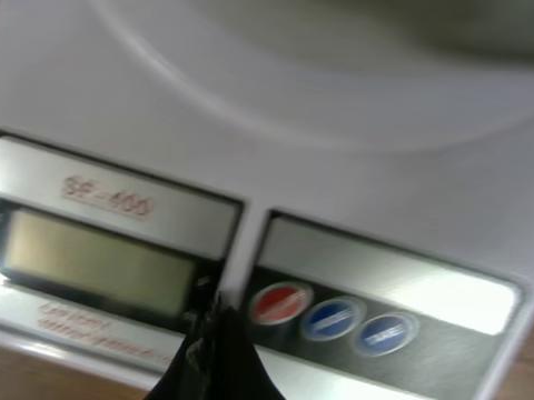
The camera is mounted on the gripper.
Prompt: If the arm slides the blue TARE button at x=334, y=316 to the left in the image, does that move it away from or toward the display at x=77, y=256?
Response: toward

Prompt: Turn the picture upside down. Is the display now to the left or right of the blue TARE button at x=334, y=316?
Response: right

